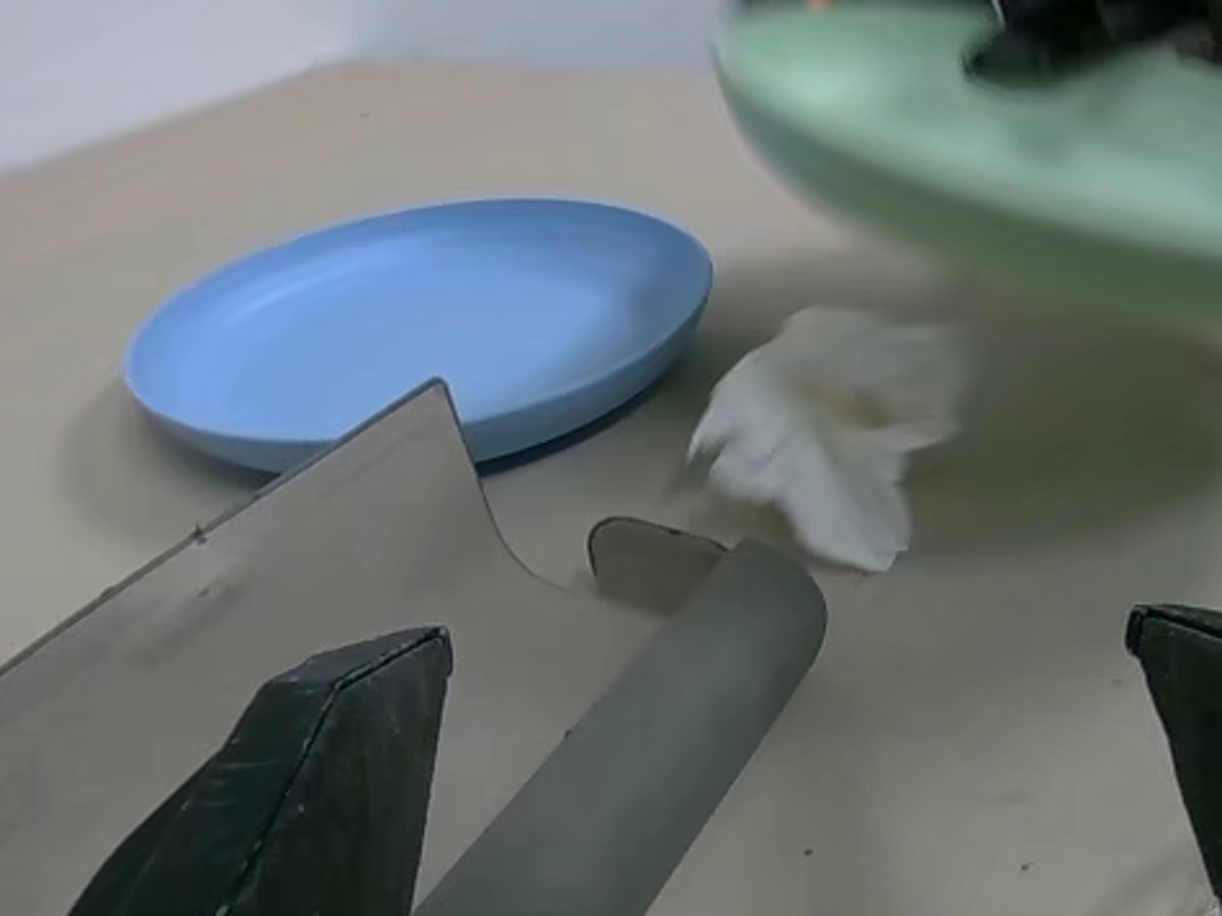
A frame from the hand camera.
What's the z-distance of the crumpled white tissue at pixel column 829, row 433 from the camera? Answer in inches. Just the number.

10.1

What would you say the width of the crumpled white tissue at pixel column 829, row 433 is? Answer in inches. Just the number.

2.1

